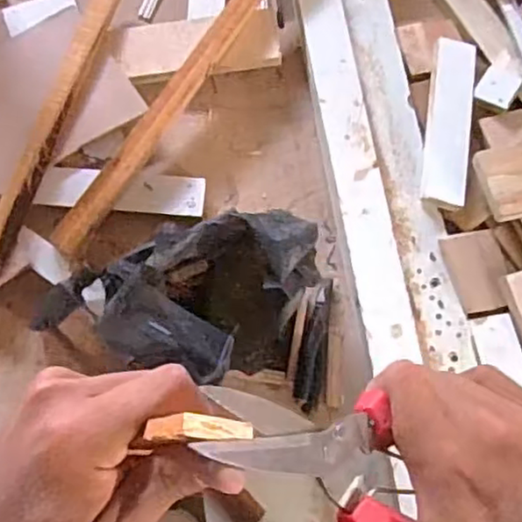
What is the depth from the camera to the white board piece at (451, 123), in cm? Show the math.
Edge pixels: (456, 40), (443, 209)
Actual span across the view: about 19.9 cm
Apparent span = sqrt((456 - 443)^2 + (209 - 40)^2) = 169 px
Focal length: about 660 px
Distance from the camera = focal length * actual span / apparent span = 660 * 19.9 / 169 = 77.7 cm
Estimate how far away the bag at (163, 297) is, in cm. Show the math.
Edge pixels: (32, 326), (316, 258)
Actual span across the view: about 26.8 cm
Apparent span = sqrt((316 - 32)^2 + (326 - 258)^2) = 292 px
Distance from the camera = focal length * actual span / apparent span = 660 * 26.8 / 292 = 60.6 cm
